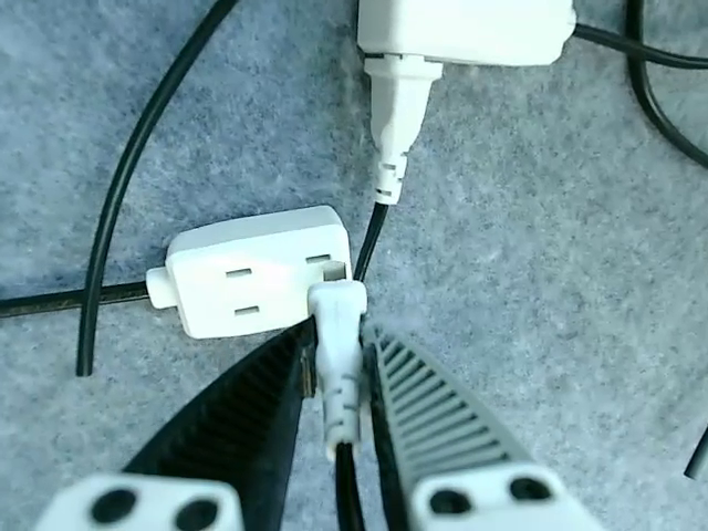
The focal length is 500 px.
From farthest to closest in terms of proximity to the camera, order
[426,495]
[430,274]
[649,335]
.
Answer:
[649,335], [430,274], [426,495]

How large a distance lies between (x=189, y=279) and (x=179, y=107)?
4.6cm

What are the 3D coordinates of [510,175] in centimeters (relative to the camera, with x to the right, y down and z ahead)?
(5.3, -3.1, 16.8)

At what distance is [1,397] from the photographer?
0.484 feet

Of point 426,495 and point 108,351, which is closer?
point 426,495

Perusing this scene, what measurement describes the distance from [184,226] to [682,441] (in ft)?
0.812

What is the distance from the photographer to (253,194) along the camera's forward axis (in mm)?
148

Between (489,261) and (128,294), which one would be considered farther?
(489,261)

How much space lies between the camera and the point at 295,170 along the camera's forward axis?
14.9 centimetres

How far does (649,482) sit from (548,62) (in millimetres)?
214

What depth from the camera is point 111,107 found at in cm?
13.1

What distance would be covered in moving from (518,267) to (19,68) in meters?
0.161

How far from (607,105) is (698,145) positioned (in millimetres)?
47

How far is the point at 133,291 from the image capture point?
14.5 centimetres

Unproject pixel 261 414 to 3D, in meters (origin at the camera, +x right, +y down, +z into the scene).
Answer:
(-0.018, 0.029, 0.097)

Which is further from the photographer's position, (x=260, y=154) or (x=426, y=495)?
(x=260, y=154)

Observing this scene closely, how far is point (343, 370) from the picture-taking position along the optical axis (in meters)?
0.120

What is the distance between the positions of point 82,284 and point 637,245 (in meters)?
0.194

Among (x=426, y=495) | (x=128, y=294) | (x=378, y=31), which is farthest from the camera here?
(x=128, y=294)

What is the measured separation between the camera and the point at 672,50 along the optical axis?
0.170 meters

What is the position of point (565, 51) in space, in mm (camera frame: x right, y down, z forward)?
(67, -68, 159)

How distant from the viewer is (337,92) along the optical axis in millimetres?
145

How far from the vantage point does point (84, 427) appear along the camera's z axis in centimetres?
15.8
